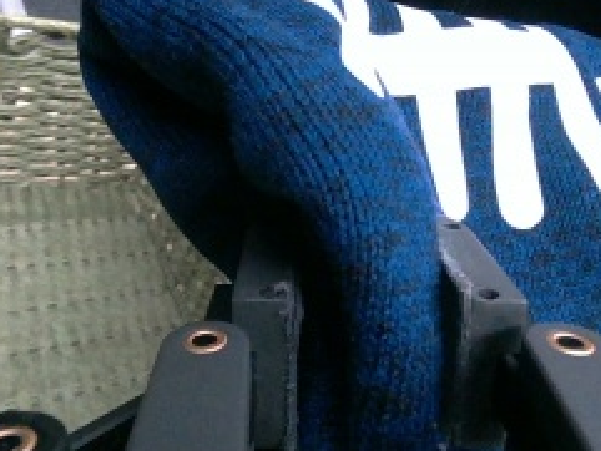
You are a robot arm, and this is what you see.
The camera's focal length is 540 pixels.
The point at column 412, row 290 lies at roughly 8 cm from the camera.
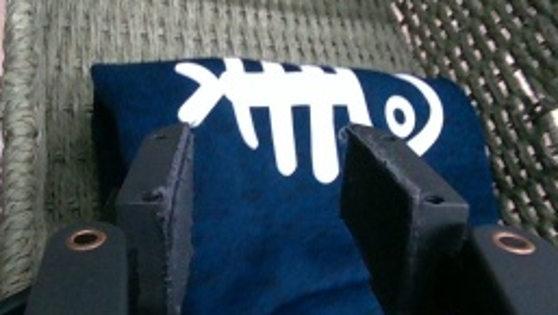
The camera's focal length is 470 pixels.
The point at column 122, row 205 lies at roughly 7 cm from the camera.
